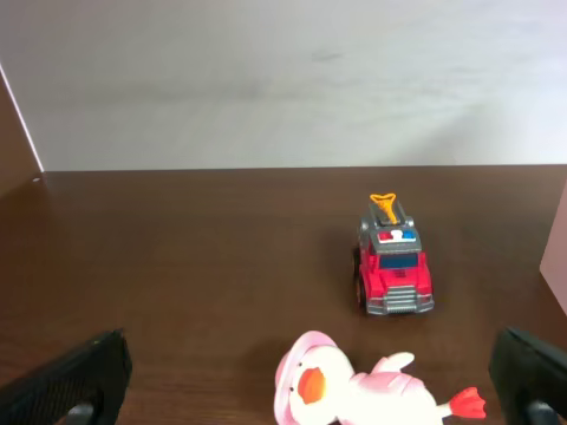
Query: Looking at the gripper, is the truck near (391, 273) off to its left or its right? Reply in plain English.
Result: From what I can see, right.
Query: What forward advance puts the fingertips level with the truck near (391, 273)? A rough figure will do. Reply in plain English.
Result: 8 inches from the fingertips.
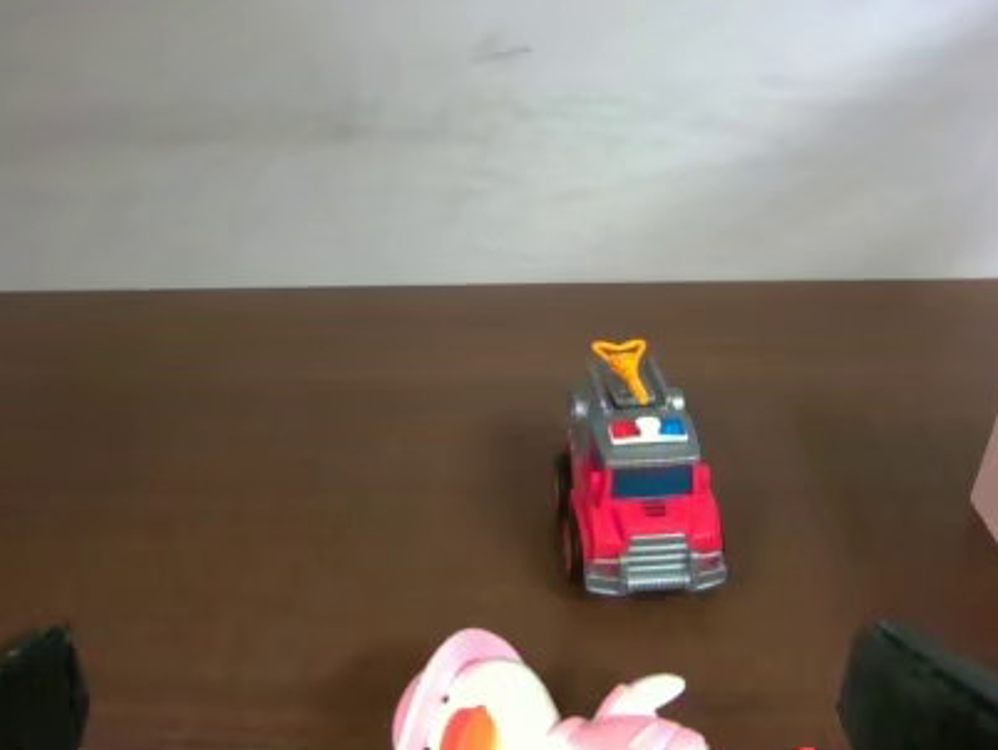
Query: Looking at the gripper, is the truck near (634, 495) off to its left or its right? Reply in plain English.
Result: From what I can see, right.
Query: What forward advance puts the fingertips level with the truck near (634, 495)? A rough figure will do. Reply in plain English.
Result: 8 inches from the fingertips.
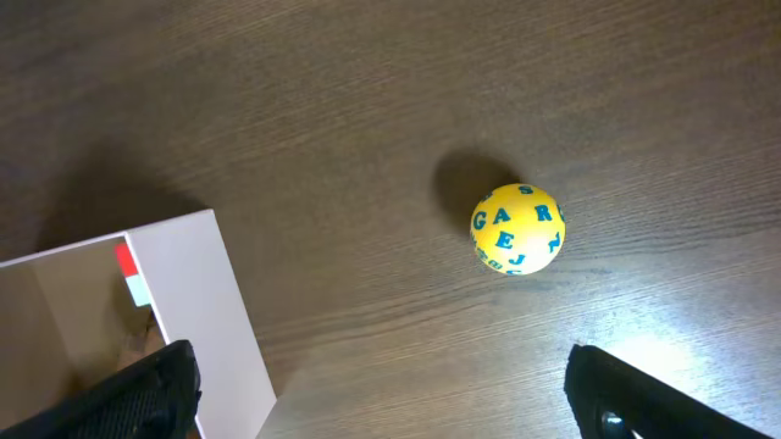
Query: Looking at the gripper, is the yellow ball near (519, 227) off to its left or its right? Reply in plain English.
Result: From what I can see, right.
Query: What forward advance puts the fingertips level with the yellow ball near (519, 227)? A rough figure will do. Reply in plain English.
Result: 6 inches from the fingertips.
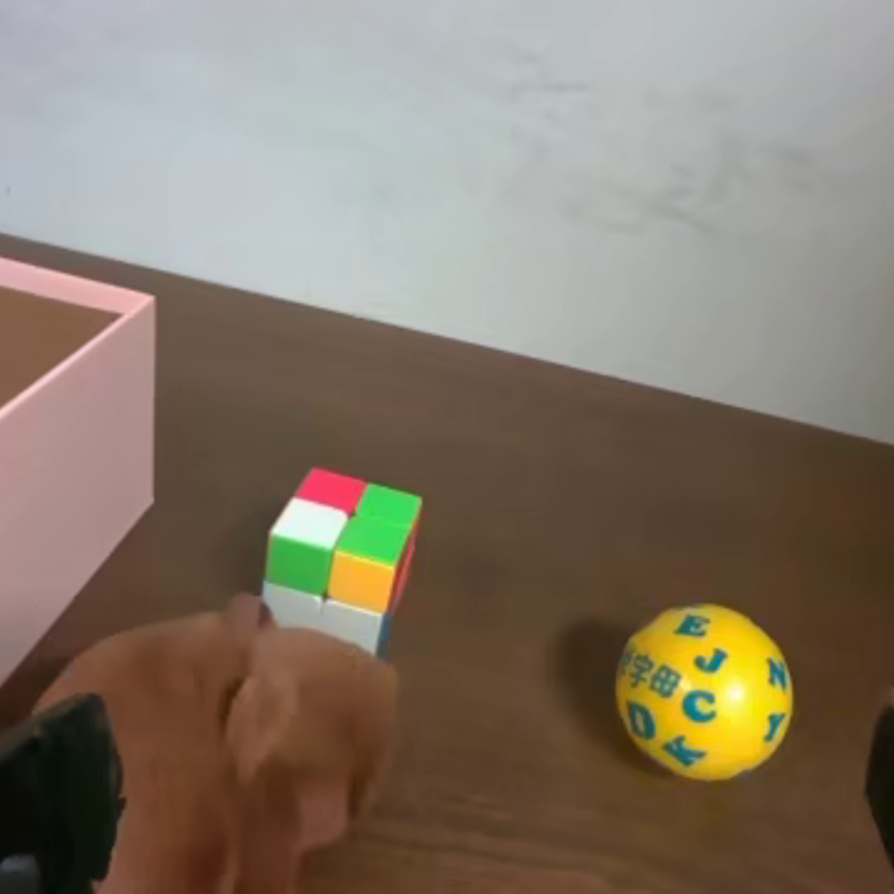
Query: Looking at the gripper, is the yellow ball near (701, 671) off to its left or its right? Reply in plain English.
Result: From what I can see, right.
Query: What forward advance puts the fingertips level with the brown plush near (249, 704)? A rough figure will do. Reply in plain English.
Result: 4 inches from the fingertips.
